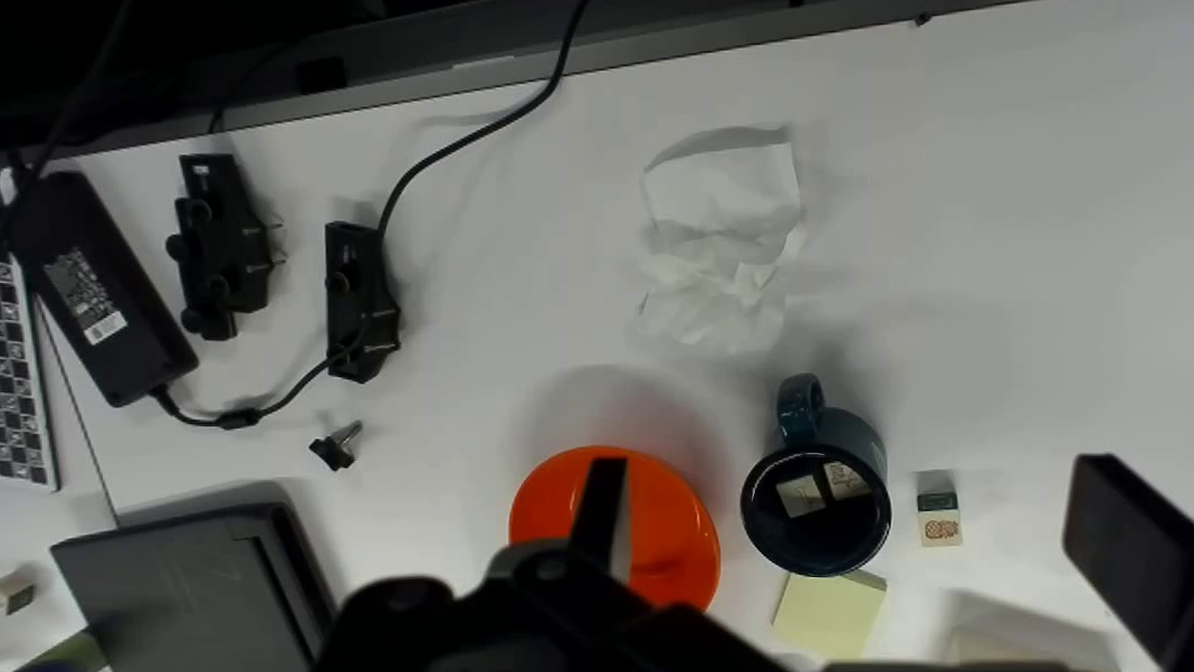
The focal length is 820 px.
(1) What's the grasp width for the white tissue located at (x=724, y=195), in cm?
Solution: Probably around 10.7 cm.
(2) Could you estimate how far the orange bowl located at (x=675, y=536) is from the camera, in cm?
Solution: I'd say 67.0 cm.
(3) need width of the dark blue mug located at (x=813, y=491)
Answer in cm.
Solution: 9.0 cm, roughly.
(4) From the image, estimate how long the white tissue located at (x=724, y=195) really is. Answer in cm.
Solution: Maybe 15.7 cm.
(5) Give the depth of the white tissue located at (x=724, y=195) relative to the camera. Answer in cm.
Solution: Maybe 56.8 cm.
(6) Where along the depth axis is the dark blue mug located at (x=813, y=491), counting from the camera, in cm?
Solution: Close to 59.9 cm.
